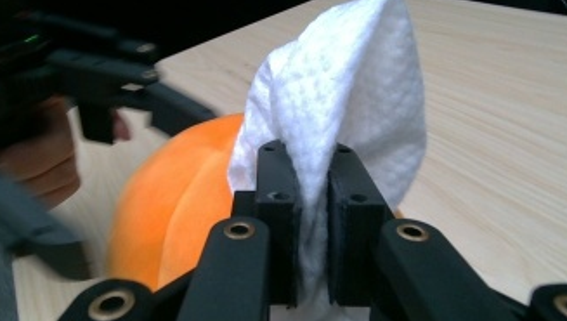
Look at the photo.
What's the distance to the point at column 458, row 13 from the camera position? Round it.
Roughly 49 centimetres.
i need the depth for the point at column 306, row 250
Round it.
Roughly 9 centimetres.
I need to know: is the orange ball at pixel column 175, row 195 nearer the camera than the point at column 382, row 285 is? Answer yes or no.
No.
